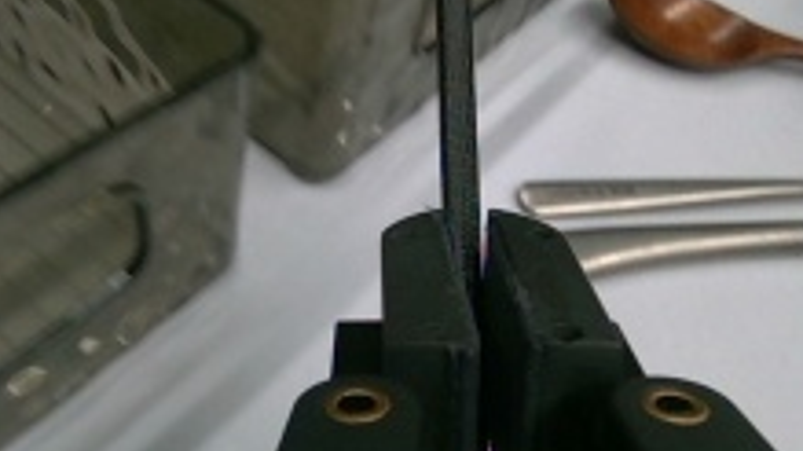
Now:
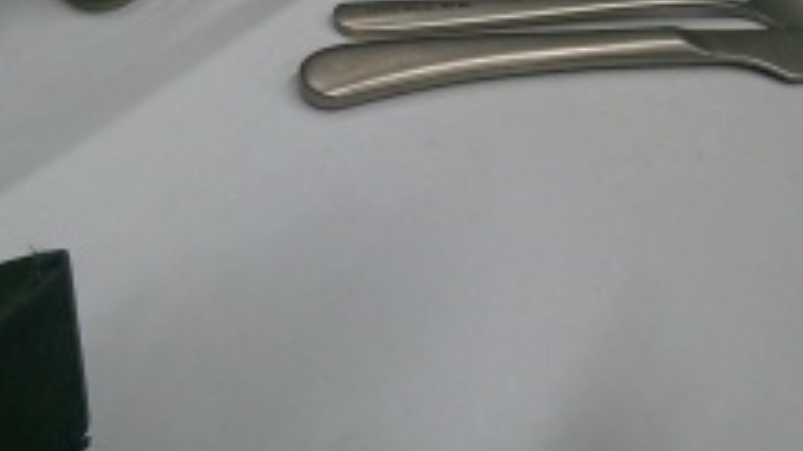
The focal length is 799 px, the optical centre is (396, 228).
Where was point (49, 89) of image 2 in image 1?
[293, 269]
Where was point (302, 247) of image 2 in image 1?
hidden
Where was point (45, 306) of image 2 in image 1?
on the gripper
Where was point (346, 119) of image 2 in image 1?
hidden
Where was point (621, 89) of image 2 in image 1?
[760, 280]
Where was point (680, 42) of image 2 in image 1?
out of view
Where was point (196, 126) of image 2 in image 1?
hidden
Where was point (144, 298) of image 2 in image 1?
out of view
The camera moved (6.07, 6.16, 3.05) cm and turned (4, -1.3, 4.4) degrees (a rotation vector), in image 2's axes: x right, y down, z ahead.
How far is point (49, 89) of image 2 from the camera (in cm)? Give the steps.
In image 1: (293, 269)
Lens distortion: small
With the camera's turn undone = (293, 269) rotated by (-4, 1.3, -4.4) degrees = (316, 332)
Disparity in x = 316 − 49 = 267 px
Pixels from centre = 316 − 396 = -80 px
Depth = (focal length × move right − pixels from centre × move ahead) ÷ disparity = (799 × 6.07 − (-80) × 3.05) ÷ 267 = (4849.93 − (-244)) ÷ 267 = 5093.93 ÷ 267 = 19.1 cm
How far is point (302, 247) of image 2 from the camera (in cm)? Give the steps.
In image 1: hidden, so can't triangulate
Depth by eye ≈ 16.8 cm
